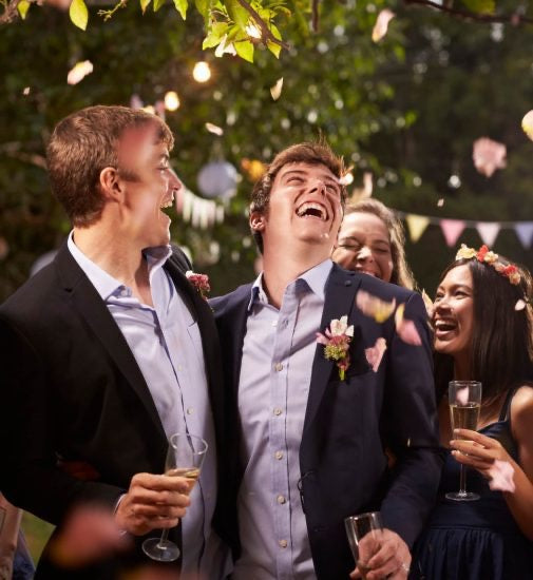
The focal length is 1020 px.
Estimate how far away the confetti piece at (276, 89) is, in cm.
475.0
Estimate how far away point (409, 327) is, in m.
3.070
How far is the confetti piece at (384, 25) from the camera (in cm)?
428.5
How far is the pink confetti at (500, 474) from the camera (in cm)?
318.6
